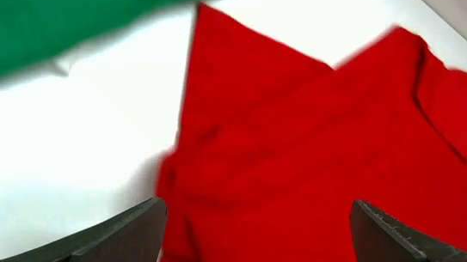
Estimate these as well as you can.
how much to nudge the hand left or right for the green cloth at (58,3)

0.117 m left

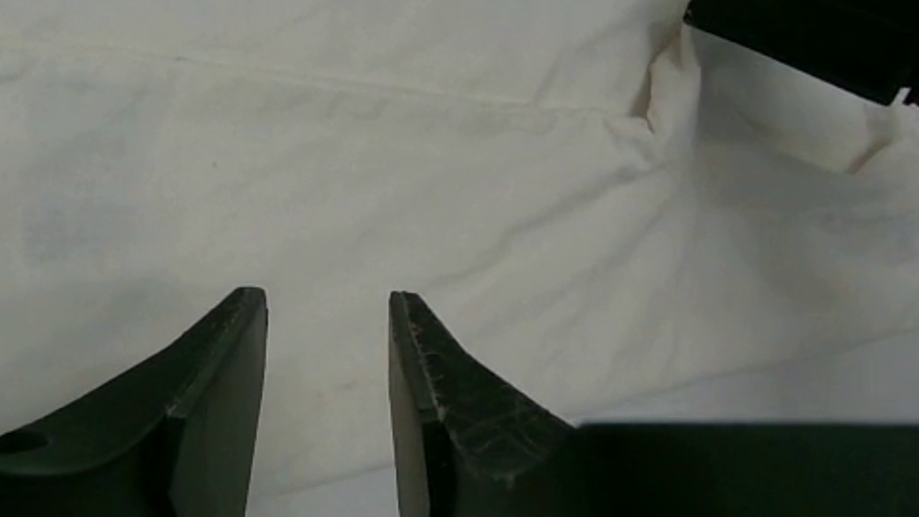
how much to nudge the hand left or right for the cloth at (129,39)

0.056 m left

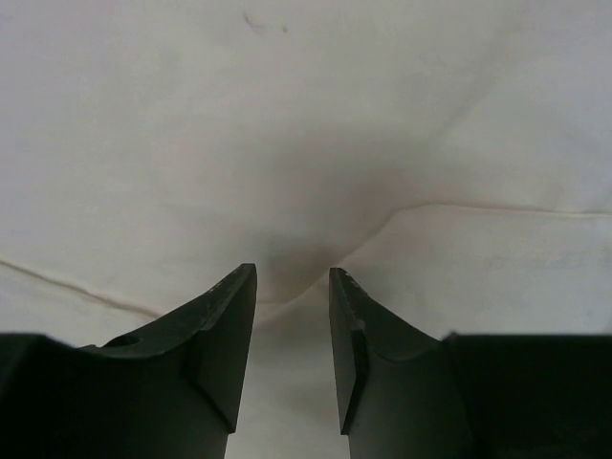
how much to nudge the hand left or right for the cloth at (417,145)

0.051 m right

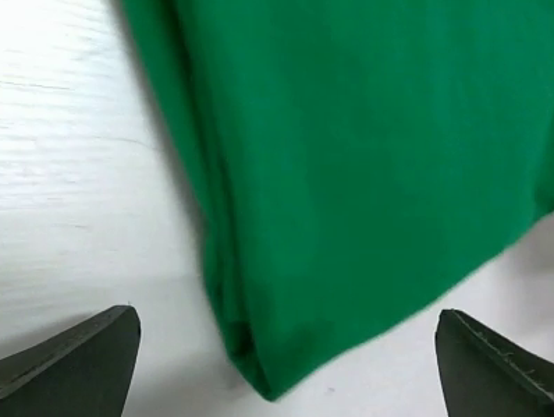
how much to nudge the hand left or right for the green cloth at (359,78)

0.024 m right

